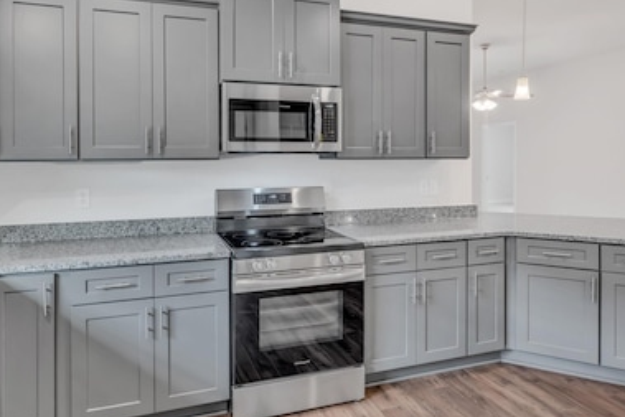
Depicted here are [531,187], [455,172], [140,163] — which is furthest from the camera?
[531,187]

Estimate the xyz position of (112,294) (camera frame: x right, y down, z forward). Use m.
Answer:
(-1.00, 0.41, 2.31)

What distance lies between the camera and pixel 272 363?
2622 mm

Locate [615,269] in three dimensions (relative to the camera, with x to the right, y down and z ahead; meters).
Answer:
(1.86, 0.35, 3.01)

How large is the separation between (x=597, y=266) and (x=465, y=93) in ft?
4.70

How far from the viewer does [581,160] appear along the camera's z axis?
7516mm

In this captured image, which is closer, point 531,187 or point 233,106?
point 233,106

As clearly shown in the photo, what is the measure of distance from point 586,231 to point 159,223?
280 cm

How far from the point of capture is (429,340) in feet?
10.2

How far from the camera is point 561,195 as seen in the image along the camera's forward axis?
792cm

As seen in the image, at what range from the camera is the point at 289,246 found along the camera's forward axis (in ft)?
8.50

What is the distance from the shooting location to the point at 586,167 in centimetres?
744

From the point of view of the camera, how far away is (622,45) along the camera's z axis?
6.67m

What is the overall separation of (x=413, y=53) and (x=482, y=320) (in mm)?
1894

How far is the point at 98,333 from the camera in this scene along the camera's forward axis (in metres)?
2.31

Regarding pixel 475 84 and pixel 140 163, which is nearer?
pixel 140 163

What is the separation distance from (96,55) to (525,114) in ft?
26.4

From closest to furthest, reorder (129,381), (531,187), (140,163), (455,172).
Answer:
(129,381), (140,163), (455,172), (531,187)

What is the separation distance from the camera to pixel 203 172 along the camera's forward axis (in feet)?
10.0

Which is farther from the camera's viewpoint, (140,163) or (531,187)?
(531,187)

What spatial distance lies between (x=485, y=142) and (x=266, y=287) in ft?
28.4

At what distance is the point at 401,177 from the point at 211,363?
1.98 m

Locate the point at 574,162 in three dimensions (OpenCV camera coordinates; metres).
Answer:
(4.22, -0.79, 7.64)
